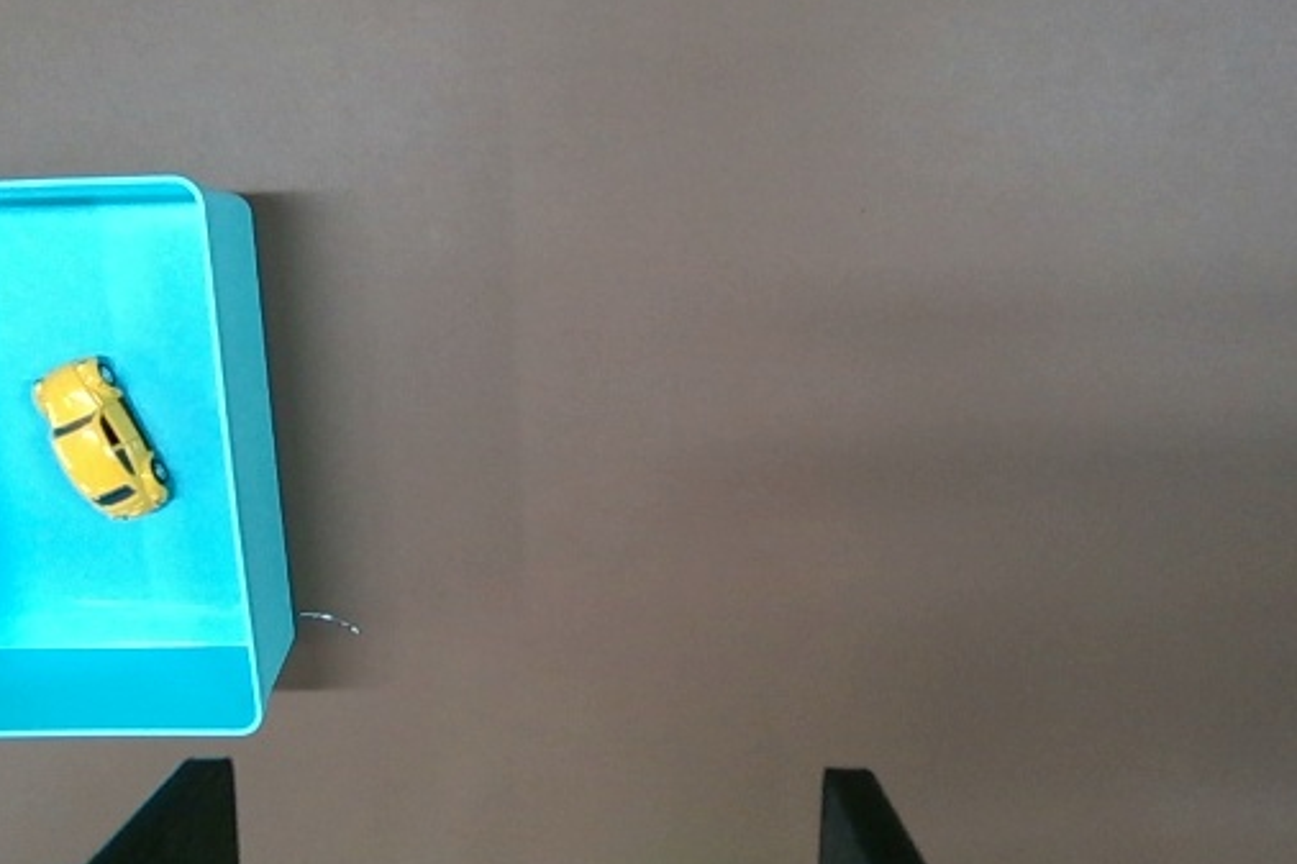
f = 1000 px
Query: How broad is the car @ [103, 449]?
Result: 2.0in
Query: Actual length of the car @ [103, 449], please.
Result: 4.1in
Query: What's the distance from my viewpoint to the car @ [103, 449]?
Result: 24.1in
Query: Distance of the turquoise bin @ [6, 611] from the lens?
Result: 26.7in
